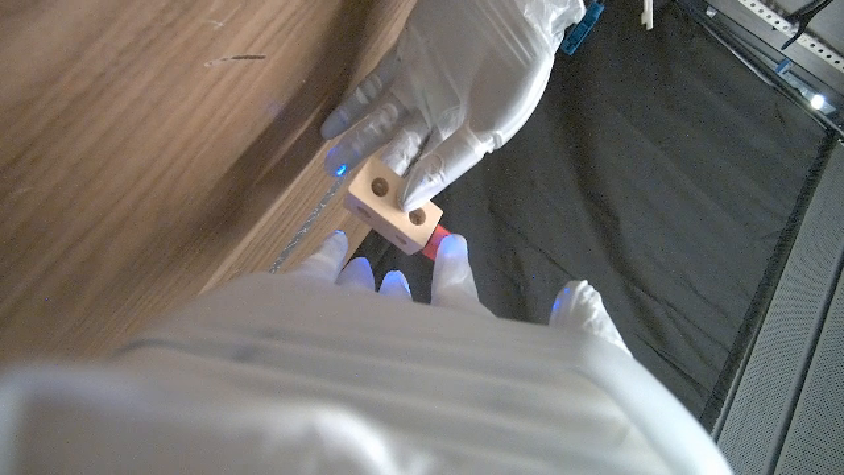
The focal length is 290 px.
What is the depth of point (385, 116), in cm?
23.0
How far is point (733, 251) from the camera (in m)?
0.69
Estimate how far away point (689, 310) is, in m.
0.66
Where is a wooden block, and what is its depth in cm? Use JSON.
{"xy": [371, 202], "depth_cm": 19.0}
